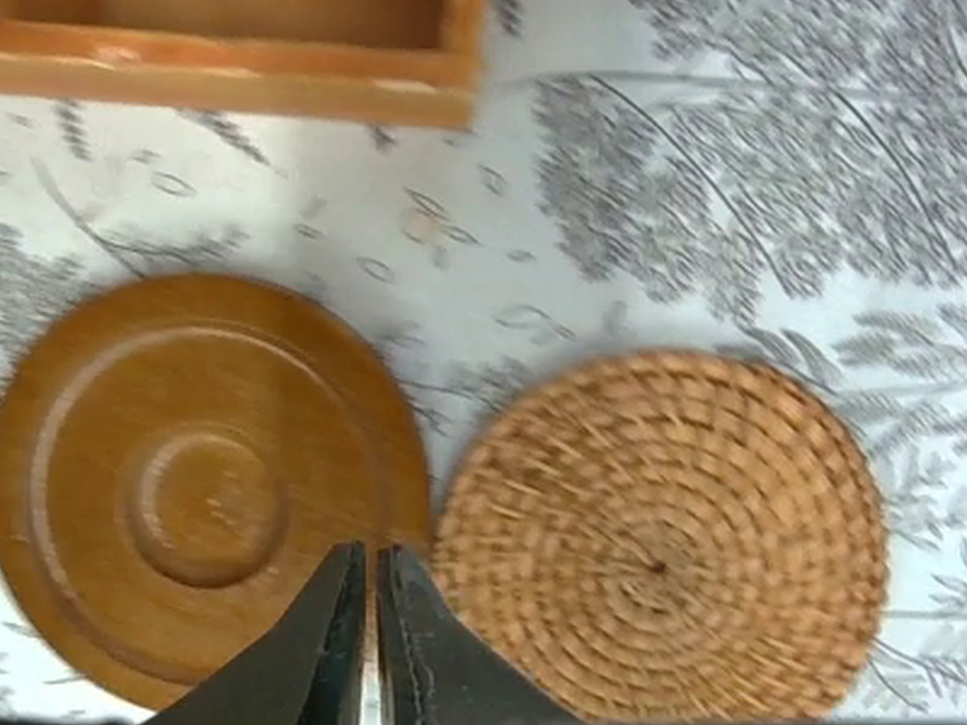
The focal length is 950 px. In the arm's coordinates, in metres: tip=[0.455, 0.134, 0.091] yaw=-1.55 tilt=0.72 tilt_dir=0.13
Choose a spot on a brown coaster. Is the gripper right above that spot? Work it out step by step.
Brown coaster: at (660, 534)
Where the gripper would land: (403, 478)
Error right in the image ≈ 0.060 m
Error up in the image ≈ -0.013 m
Image right, in the arm's axes = (cos(yaw), sin(yaw)) = (cos(-1.55), sin(-1.55)) = (0.021, -1.000)
Image up, in the arm's axes = (-sin(yaw), cos(yaw)) = (1.000, 0.021)
Move = error right · image right + error up · image up = 0.060 · (0.021, -1.000) + (-0.013) · (1.000, 0.021) = (-0.012, -0.060) m
Goal = tip + move = (0.455, 0.134) + (-0.012, -0.060) = (0.443, 0.074) m
Length of the move = √((-0.012)² + (-0.060)²) = 0.061 m
Lined up (within 0.02 m)? 0.061 ≥ 0.02, so no
